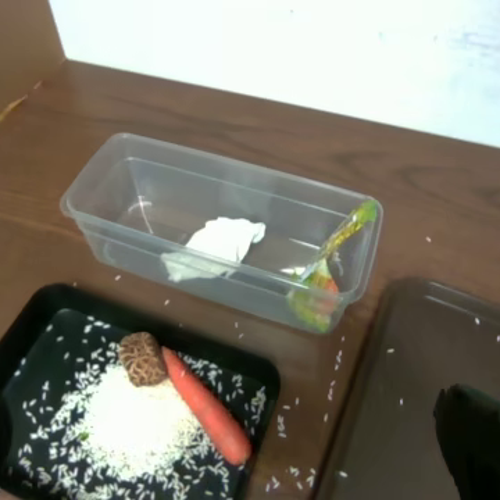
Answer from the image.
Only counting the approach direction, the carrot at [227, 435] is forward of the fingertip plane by 8.4 inches.
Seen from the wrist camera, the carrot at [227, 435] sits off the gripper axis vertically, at 9.7 inches down.
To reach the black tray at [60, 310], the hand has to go left.
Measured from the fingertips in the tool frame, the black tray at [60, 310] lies 7.2 inches left, 8.1 inches down and 13.6 inches forward.
